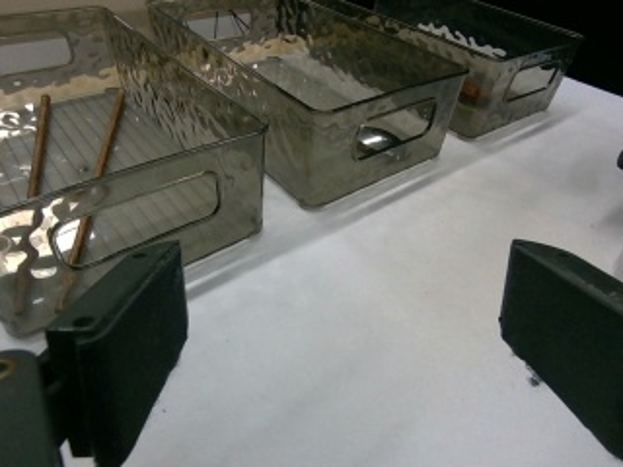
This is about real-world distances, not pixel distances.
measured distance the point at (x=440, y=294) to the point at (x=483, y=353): 42 millimeters
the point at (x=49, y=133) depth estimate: 344 millimeters
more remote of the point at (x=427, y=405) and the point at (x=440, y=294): the point at (x=440, y=294)
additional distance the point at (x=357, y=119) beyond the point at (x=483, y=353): 46 millimeters
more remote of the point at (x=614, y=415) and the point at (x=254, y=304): the point at (x=254, y=304)
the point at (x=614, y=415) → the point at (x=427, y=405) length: 140 millimeters
